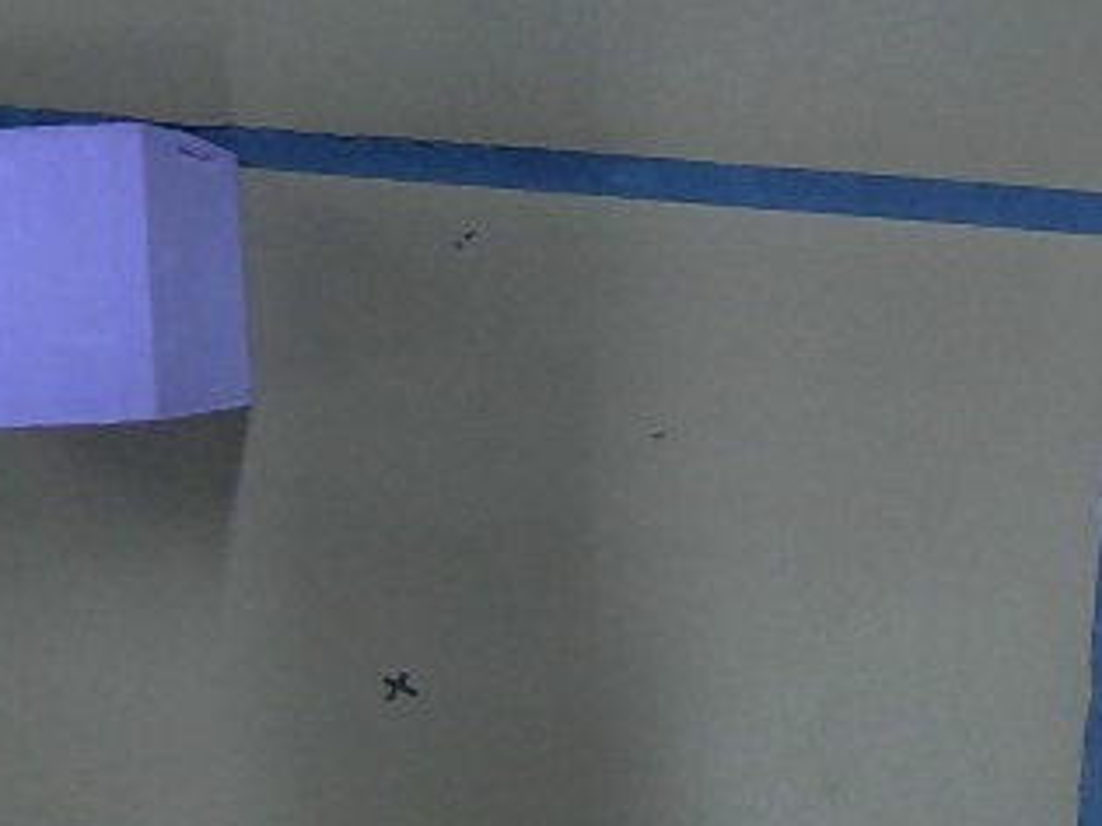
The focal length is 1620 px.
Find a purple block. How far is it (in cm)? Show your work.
Position in the image: (50, 267)
Opposite edges: (43, 127), (58, 420)
Size in pixels = √((58 − 43)² + (420 − 127)²) = 293 px
True size ≈ 5.9 cm
Depth = focal length × true size / size in pixels = 1620 × 5.9 / 293 = 32.6 cm
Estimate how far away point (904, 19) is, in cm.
38.0
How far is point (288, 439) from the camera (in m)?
0.38
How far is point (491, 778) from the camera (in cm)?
38.5
